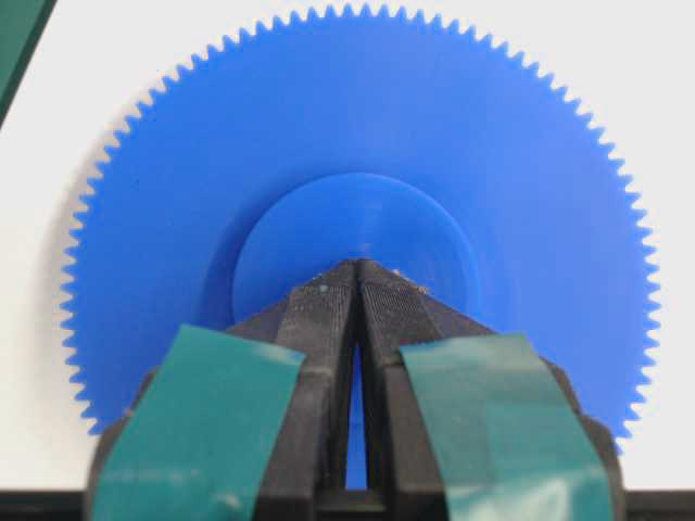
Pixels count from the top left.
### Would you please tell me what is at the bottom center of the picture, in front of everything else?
It is a pair of dark gripper fingers with teal pads.

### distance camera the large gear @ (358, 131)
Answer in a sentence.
In this image, the depth of the large gear @ (358, 131) is roughly 173 millimetres.

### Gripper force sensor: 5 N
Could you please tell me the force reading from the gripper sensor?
5 N

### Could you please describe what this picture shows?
A gripper with dark fingers and teal pads is positioned over a large blue toothed gear with a raised round center, lying on a white surface.

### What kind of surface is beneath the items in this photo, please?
They are on a plain white surface.

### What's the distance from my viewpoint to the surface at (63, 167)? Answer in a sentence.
From the lens, the surface at (63, 167) is about 189 millimetres away.

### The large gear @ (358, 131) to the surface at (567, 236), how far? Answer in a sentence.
The real-world distance between the large gear @ (358, 131) and the surface at (567, 236) is approximately 58 millimetres.

